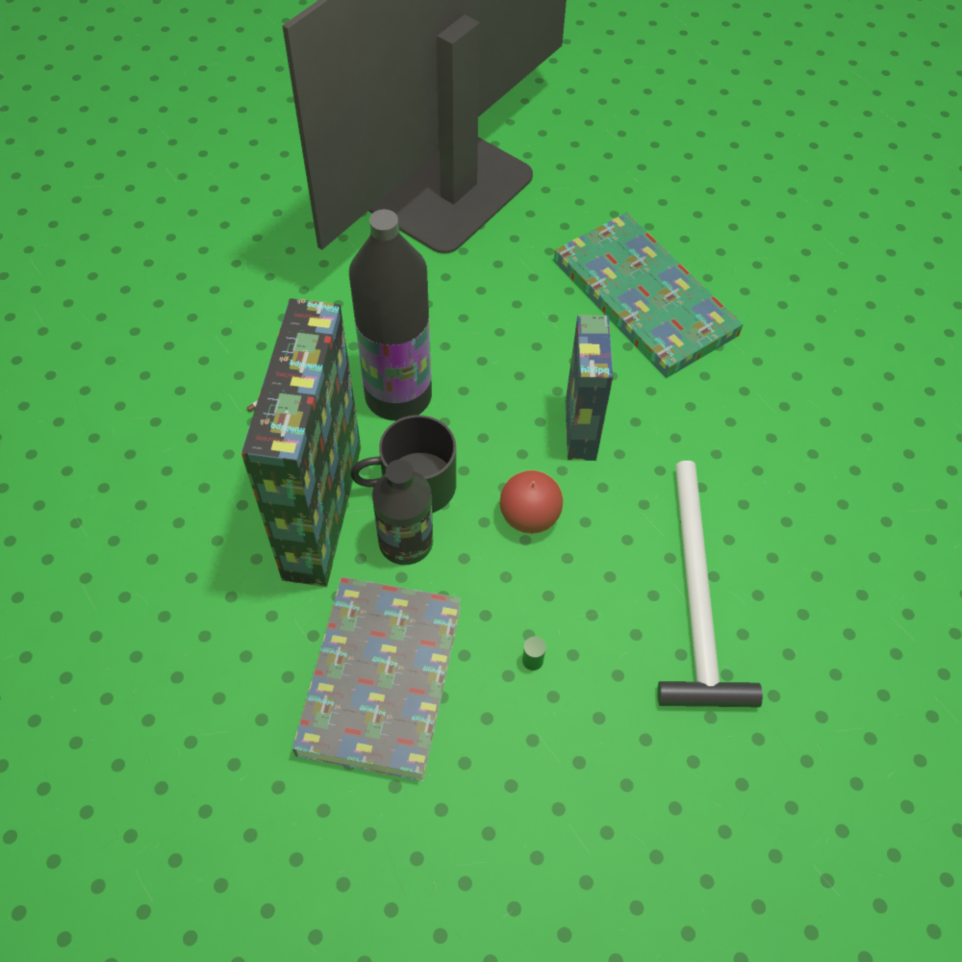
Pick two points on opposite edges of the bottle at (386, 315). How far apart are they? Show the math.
Actual span ≈ 8.5 cm
Opposite edges: (354, 319), (428, 311)
Span in the image = √((428 − 354)² + (319 − 311)²) = 74 px
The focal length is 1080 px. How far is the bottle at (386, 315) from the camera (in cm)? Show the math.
Depth = focal length × actual span ÷ span in the image = 1080 × 8.5 ÷ 74 = 124.1 cm
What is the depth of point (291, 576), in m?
1.249
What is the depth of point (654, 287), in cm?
147.4
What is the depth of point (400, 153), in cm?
143.1
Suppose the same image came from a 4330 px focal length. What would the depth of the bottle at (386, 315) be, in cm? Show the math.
Depth = focal length × actual span ÷ span in the image = 4330 × 8.5 ÷ 74 = 497.4 cm
